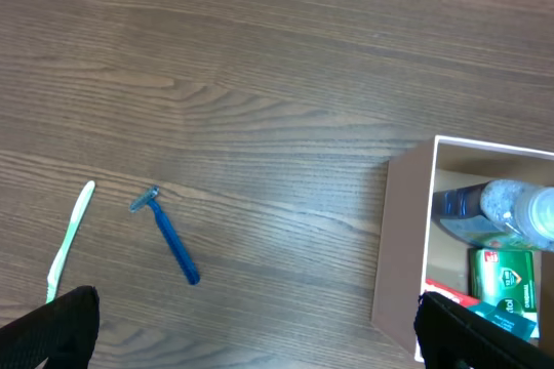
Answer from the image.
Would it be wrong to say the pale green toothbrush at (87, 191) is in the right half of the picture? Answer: Yes.
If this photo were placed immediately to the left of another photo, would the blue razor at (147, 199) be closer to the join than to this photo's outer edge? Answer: No.
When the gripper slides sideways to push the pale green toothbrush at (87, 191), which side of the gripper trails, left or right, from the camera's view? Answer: Right.
